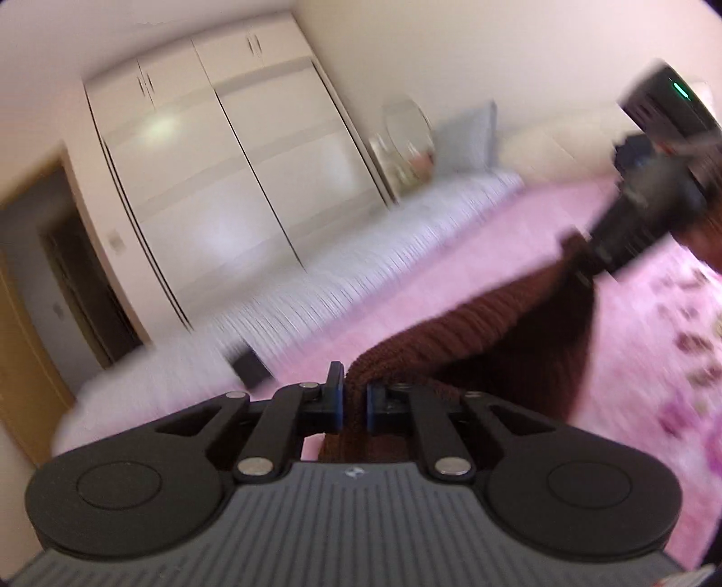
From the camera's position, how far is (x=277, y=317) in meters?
0.952

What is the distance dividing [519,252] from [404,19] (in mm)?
1689

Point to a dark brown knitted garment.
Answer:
[488, 330]

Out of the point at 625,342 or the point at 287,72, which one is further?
the point at 287,72

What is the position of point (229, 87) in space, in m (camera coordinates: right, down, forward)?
(-0.971, -1.525, 2.003)

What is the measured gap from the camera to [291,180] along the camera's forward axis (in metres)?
2.244

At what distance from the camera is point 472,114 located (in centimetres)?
143.3

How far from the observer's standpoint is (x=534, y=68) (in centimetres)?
111.2

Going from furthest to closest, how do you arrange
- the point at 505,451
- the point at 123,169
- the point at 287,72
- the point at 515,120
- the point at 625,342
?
the point at 287,72 → the point at 123,169 → the point at 515,120 → the point at 625,342 → the point at 505,451

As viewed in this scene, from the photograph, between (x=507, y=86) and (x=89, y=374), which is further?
(x=89, y=374)

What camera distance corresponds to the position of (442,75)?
61.35 inches

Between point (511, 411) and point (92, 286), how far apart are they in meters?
3.269

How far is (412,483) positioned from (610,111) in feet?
4.609

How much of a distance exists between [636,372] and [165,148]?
8.266ft

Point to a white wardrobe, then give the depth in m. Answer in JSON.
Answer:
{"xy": [217, 181], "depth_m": 2.027}

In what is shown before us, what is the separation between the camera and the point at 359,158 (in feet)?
8.043

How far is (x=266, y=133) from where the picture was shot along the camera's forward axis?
7.060ft

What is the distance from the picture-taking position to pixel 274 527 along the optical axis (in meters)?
0.045

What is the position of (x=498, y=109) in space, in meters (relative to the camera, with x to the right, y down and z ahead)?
(0.693, -0.917, 1.391)
